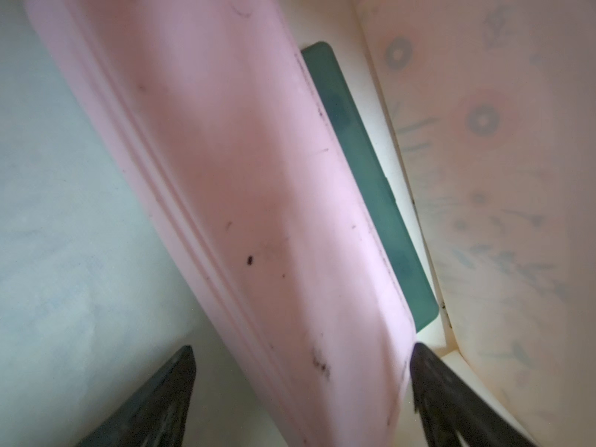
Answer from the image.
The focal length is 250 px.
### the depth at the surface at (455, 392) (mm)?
Its depth is about 71 millimetres.

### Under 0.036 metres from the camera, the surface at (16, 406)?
no

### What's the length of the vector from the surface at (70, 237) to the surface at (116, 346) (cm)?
About 4.1 centimetres apart.

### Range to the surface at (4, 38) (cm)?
I'd estimate 8.5 centimetres.

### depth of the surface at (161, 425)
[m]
Maybe 0.077 metres.

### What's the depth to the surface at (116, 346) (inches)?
Roughly 3.7 inches.

